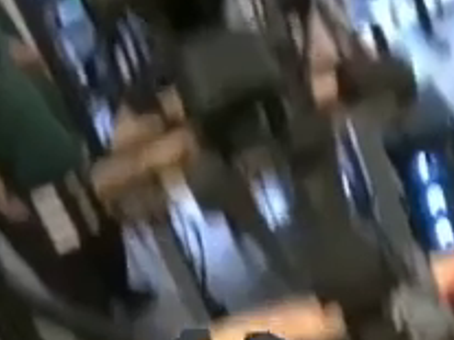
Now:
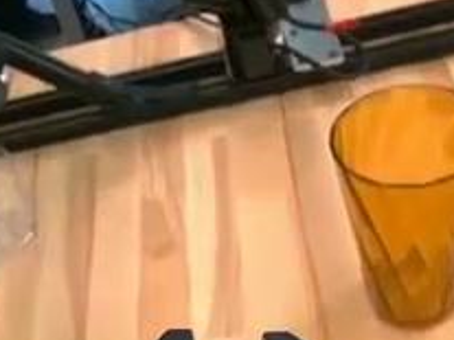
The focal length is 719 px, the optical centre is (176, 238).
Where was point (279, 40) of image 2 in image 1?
[396, 316]
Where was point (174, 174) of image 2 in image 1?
out of view
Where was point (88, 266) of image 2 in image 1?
out of view
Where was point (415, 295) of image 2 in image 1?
out of view
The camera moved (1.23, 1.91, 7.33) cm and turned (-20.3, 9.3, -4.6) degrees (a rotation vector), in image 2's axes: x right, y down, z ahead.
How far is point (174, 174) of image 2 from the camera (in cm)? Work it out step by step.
Match in image 1: out of view, so can't triangulate
Estimated depth ≈ 68.3 cm
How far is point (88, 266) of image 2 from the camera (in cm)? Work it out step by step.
Match in image 1: out of view, so can't triangulate
Estimated depth ≈ 63.0 cm
